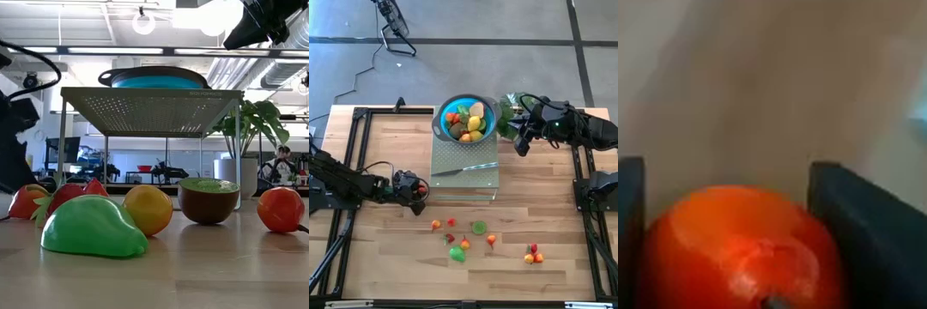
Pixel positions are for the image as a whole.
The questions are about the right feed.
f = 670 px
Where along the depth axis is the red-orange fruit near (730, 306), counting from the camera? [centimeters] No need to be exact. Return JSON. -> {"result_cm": 8}
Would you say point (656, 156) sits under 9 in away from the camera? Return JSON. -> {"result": true}
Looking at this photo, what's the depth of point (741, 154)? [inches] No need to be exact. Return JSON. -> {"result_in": 5}
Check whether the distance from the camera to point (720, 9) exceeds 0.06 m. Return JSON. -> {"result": true}
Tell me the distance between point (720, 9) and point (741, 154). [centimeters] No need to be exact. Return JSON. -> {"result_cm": 3}
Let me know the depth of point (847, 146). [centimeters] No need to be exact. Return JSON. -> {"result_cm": 13}
